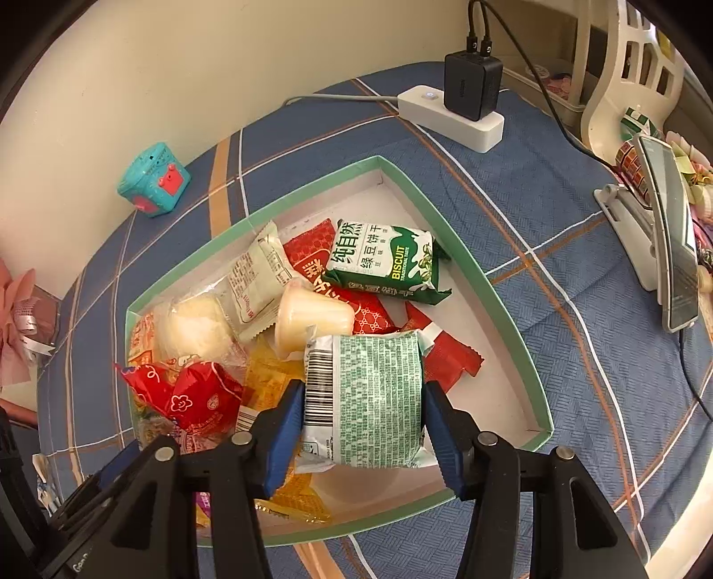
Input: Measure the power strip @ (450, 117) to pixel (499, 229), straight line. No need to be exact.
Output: About 0.13 metres.
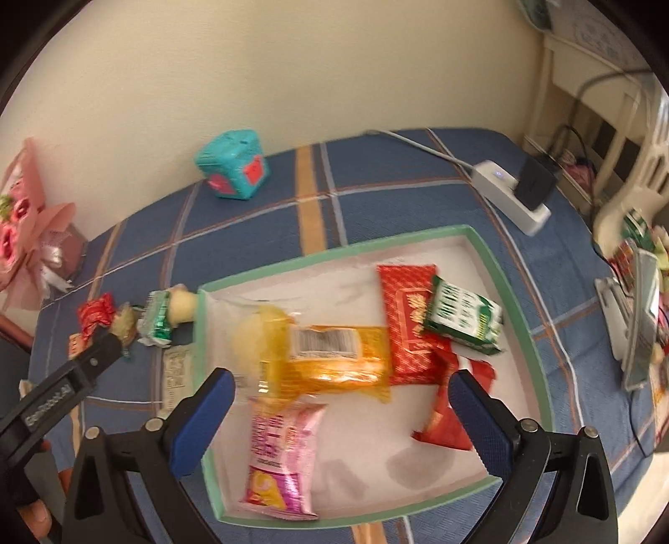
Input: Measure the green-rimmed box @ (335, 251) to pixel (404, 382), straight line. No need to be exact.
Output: About 0.13 metres.
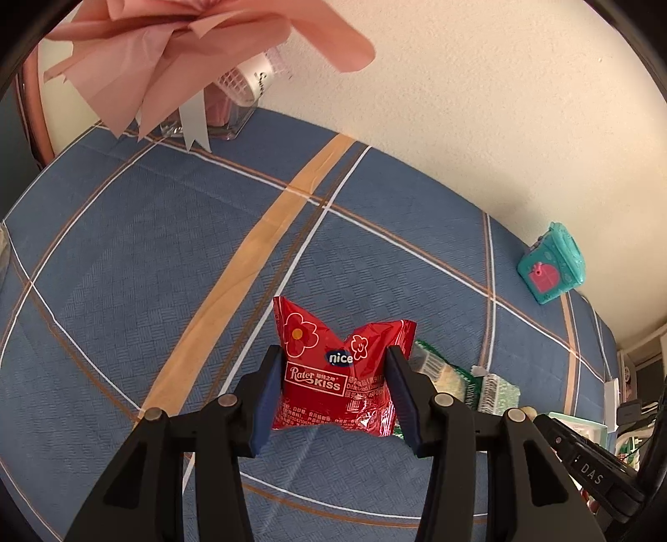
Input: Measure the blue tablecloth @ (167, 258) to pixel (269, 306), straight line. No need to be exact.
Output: About 0.09 metres.
